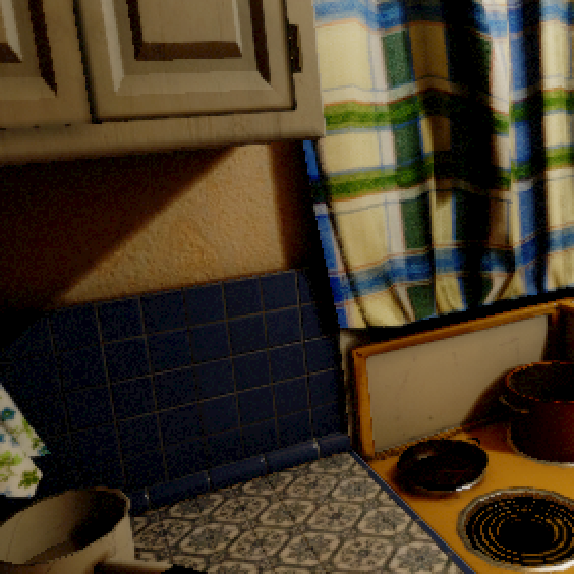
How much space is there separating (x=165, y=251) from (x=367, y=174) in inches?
18.1

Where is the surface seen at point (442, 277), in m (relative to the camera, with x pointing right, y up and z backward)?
(0.39, 0.02, -1.57)

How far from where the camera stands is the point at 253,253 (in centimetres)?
145

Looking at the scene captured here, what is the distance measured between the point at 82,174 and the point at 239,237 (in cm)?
33

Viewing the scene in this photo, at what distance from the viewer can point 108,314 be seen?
136 cm

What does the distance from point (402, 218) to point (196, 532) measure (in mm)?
787

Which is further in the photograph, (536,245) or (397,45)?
(536,245)

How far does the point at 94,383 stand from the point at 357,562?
62cm

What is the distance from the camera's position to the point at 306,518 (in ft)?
4.30

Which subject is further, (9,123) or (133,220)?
(133,220)

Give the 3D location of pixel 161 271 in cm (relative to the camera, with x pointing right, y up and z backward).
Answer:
(-25, 4, -140)

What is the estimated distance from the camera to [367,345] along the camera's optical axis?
152cm

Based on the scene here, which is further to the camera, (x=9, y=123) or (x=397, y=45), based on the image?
(x=397, y=45)

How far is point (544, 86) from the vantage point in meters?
1.51

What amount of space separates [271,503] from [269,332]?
0.36 m

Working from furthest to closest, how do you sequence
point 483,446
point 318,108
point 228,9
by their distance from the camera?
point 483,446 → point 318,108 → point 228,9

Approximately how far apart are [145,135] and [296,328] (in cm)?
72

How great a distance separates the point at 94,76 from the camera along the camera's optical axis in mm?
827

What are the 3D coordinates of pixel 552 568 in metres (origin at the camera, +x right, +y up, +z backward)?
(0.47, -0.49, -1.10)

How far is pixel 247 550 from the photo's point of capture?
1.24 m

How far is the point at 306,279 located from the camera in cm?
147

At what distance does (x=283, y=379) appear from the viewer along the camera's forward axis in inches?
58.9

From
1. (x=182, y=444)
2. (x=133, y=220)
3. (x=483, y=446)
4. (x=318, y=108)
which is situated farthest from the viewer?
(x=483, y=446)
